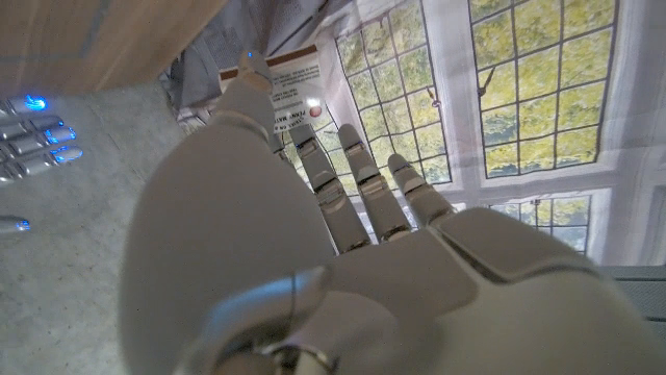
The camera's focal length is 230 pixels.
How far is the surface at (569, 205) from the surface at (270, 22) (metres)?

Straight-line distance, the surface at (569, 205) to the surface at (270, 22): 0.733 metres.

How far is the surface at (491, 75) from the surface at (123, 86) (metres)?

Straight-line distance, the surface at (491, 75) to the surface at (123, 86): 0.999 metres.

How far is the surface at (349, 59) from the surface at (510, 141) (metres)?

Straight-line distance, the surface at (349, 59) to the surface at (510, 141): 0.342 metres.

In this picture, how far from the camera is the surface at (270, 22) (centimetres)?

The camera sees the surface at (270, 22) at a depth of 53.9 centimetres.

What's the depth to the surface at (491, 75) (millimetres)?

Looking through the camera, the surface at (491, 75) is about 395 millimetres away.

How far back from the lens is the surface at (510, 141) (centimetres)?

Seen from the camera, the surface at (510, 141) lies at a depth of 43.9 centimetres.

